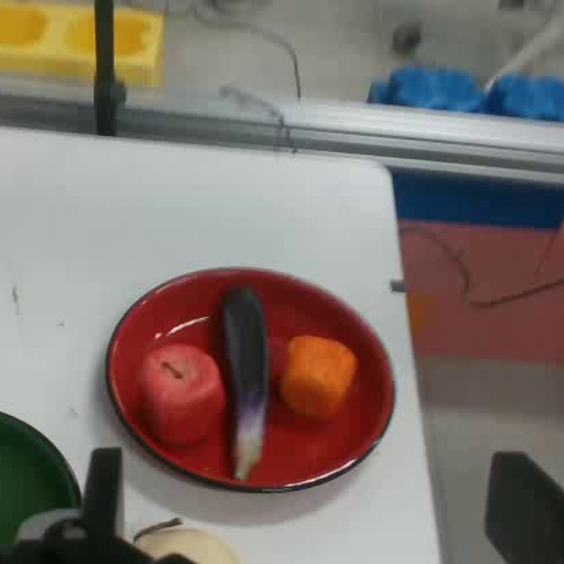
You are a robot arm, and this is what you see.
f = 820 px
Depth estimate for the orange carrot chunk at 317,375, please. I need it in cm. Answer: Maybe 66.0 cm.
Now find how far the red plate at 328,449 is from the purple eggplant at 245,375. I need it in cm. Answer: Around 9.0 cm, point to point.
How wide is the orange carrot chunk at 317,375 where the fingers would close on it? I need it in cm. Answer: About 5.7 cm, judging by the image.
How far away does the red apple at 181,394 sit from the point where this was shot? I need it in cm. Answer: Depth: 63.1 cm.
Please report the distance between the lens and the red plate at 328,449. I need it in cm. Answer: 67.4 cm, roughly.
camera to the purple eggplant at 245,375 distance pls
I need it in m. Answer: Close to 0.690 m.
